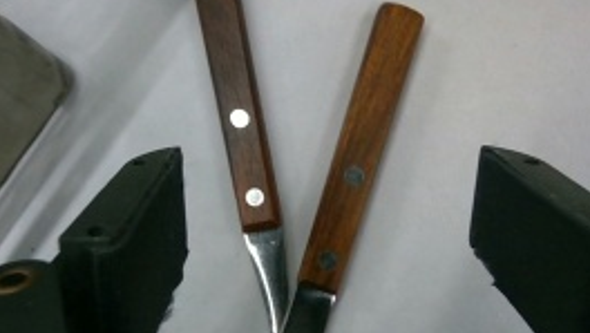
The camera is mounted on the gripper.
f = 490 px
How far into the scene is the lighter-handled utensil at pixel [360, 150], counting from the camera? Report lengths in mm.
156 millimetres from the camera.
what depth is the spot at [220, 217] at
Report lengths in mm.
Estimated at 166 millimetres.
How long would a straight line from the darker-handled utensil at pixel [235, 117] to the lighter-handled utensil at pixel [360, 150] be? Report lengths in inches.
Approximately 1.7 inches.
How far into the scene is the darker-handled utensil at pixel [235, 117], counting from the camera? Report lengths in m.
Roughly 0.161 metres from the viewpoint.
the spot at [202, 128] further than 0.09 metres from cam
Yes.
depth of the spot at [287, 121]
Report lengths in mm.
It's roughly 170 millimetres from the lens.
